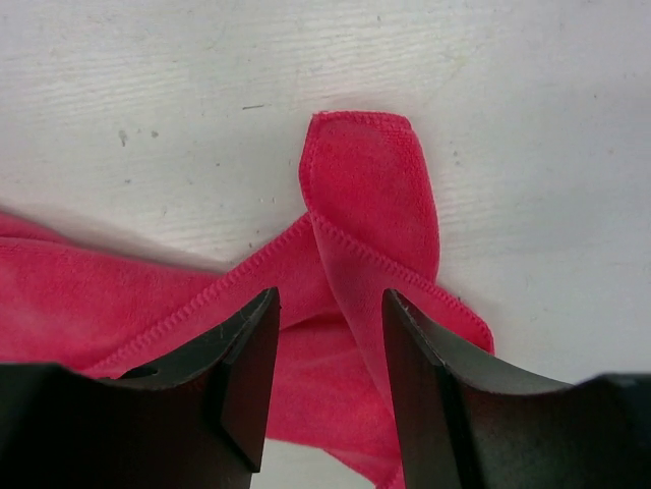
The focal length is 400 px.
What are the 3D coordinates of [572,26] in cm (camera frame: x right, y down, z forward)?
(10.2, -9.6, 16.9)

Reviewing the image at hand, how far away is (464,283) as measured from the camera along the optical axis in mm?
210

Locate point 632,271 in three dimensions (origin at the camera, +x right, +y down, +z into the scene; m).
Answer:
(0.156, 0.011, 0.207)

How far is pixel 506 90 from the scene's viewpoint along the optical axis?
17.8 cm

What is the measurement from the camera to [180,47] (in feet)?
0.565

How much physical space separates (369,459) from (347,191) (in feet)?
0.483

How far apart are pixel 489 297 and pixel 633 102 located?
0.111 m

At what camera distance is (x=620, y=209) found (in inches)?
7.72

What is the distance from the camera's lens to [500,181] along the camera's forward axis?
0.629 ft

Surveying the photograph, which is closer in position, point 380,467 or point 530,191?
point 530,191

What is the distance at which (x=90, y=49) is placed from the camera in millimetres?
172

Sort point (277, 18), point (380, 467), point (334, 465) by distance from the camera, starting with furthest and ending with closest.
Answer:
point (334, 465), point (380, 467), point (277, 18)

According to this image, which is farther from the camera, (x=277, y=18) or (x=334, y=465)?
(x=334, y=465)

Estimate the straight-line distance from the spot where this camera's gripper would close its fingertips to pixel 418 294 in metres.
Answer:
0.061

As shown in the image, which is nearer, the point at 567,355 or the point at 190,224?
the point at 190,224

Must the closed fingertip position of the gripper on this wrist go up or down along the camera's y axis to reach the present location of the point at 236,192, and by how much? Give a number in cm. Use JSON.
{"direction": "up", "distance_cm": 4.6}

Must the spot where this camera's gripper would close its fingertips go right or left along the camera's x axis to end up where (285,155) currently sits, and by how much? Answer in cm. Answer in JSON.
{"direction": "left", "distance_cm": 2.1}

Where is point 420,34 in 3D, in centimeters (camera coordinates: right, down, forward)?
(3.7, -9.3, 17.0)

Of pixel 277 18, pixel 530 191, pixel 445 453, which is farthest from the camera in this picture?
pixel 530 191

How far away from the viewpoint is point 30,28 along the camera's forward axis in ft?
0.557

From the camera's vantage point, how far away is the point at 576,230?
0.200 m

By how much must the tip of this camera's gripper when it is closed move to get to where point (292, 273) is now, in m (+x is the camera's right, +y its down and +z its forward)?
(-0.018, -0.007, 0.043)

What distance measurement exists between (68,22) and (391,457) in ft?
0.850

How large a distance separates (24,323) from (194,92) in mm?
139

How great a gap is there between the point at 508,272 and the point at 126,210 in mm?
196

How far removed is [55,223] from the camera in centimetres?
19.9

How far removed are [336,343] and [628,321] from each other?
6.35 inches
